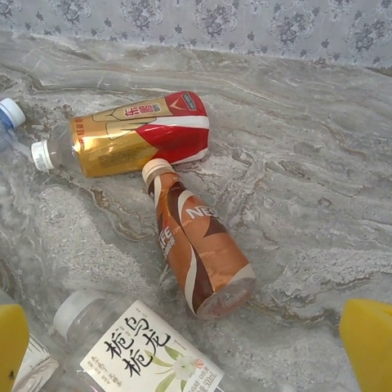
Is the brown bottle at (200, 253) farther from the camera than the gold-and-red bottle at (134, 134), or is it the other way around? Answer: The gold-and-red bottle.
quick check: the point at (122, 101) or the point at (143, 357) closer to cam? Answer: The point at (143, 357).
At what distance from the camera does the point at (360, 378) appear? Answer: 8.7 cm.
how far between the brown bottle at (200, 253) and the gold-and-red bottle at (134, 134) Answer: 14.0 cm.
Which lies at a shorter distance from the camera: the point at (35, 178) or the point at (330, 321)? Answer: The point at (330, 321).
